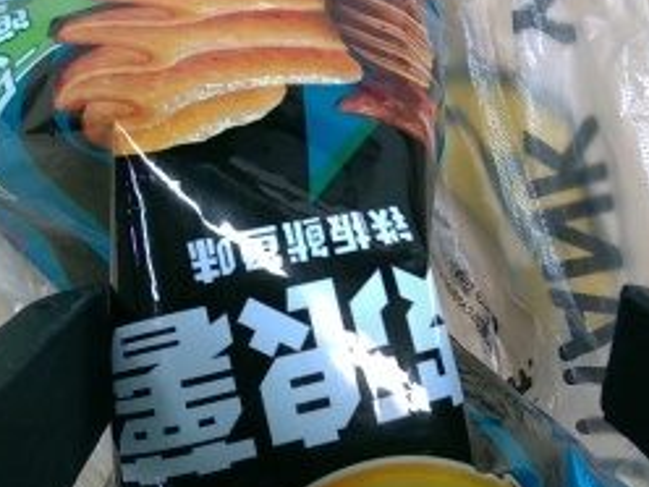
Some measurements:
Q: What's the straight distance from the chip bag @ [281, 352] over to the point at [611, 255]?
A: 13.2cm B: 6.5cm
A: A: 13.2cm
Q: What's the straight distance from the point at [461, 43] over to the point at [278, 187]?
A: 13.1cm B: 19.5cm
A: A: 13.1cm
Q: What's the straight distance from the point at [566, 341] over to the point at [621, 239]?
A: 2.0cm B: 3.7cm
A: B: 3.7cm
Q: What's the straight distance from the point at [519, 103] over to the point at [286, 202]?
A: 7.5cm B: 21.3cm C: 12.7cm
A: C: 12.7cm
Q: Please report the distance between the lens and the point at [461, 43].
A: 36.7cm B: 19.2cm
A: B: 19.2cm
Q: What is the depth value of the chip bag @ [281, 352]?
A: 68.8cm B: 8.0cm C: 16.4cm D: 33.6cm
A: B: 8.0cm
